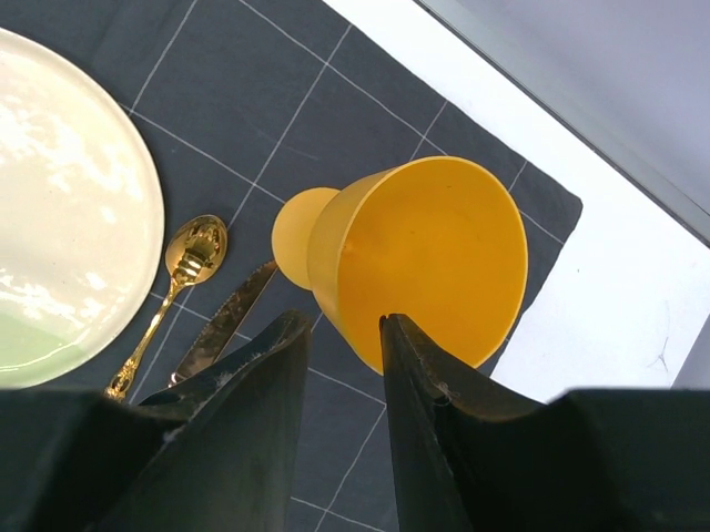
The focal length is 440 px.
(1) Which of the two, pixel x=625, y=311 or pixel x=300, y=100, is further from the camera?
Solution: pixel x=625, y=311
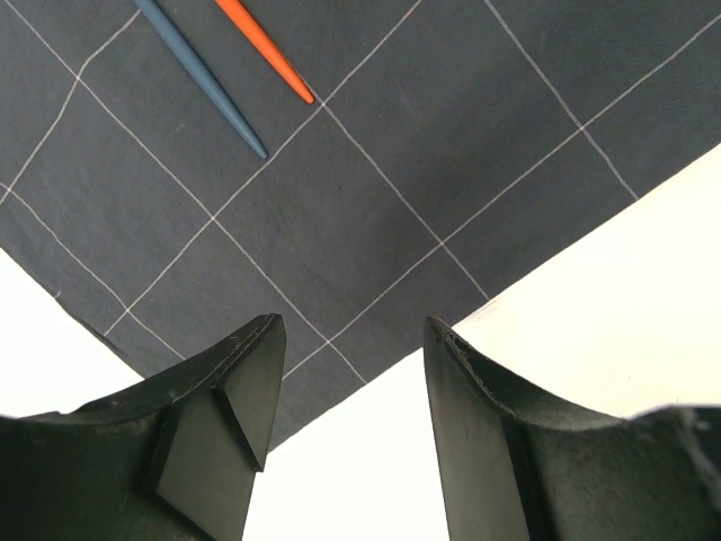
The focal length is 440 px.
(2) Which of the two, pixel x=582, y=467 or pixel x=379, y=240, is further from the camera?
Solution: pixel x=379, y=240
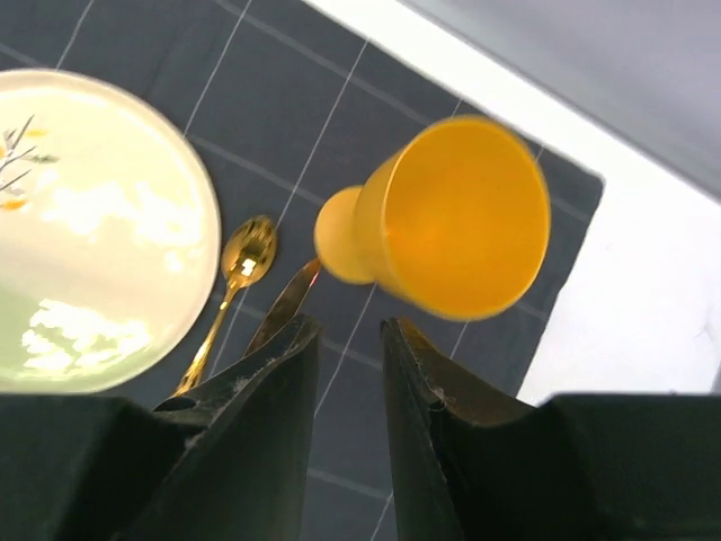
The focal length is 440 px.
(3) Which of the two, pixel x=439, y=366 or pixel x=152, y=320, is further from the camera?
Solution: pixel x=152, y=320
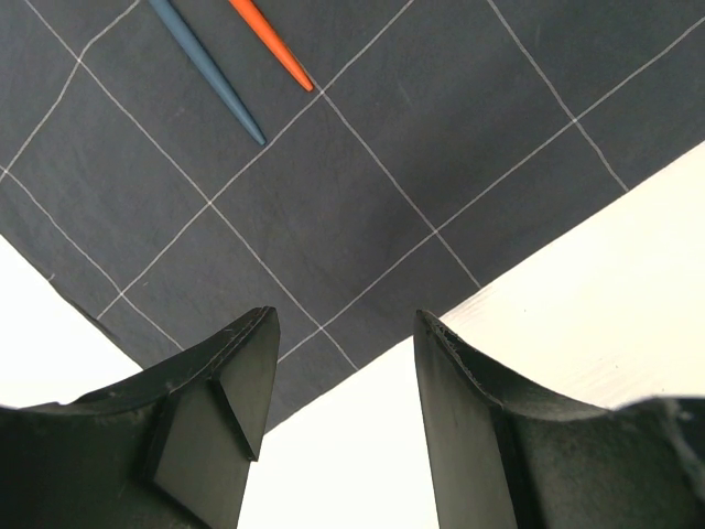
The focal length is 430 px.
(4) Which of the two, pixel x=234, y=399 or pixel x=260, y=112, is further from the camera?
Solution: pixel x=260, y=112
